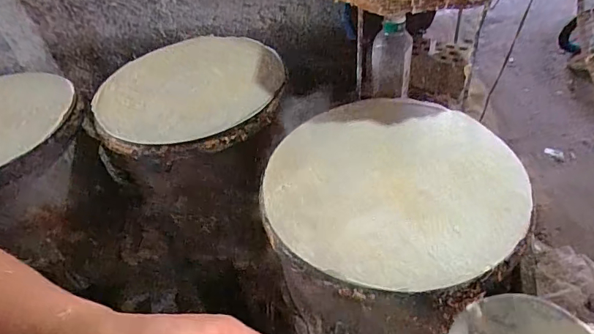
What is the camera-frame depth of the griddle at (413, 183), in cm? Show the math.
Edges: (261, 195), (532, 195)
Physical size parallel to the image plane ≈ 40.9 cm
Apparent size = 532 - 261 = 271 px
Focal length ≈ 430 px
Depth = focal length * physical size / apparent size = 430 * 40.9 / 271 = 64.9 cm
